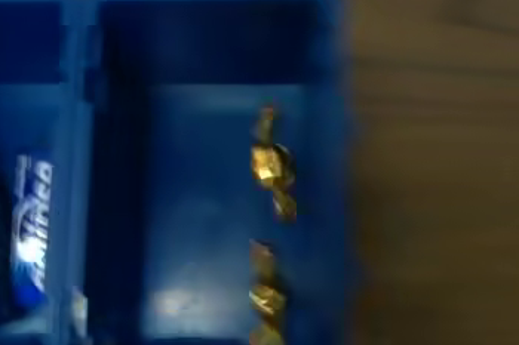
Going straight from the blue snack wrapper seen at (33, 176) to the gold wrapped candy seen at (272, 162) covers 118 mm.
